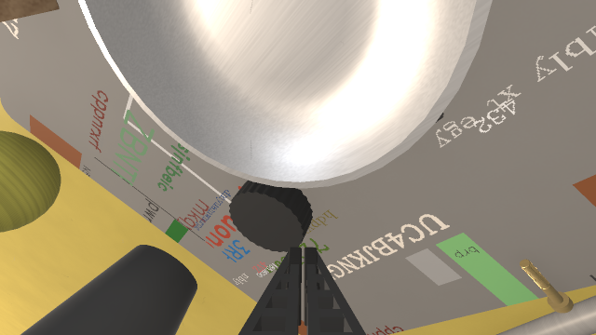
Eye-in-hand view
> so is the bolt located at (554, 295) left of the tool tip or what
Answer in JSON.
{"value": false}
> how far is the bowl located at (291, 77) off the gripper line vertically in the hand cam
Report lengths in inches. No need to be exact. Answer in JSON. Positive means up.
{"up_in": 3}
> Do we move right or left to line up with the cap located at (271, 215)? Answer in JSON.
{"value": "left"}
> Report the horizontal and vertical correction that brings the gripper in line with the marker located at (562, 322). Report lengths in inches. No need to be exact. Answer in JSON. Count left and up as positive.
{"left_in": -4, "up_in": -1}
> Should the jaws be shifted right to match up with the cup located at (127, 299)? Answer in JSON.
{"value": false}
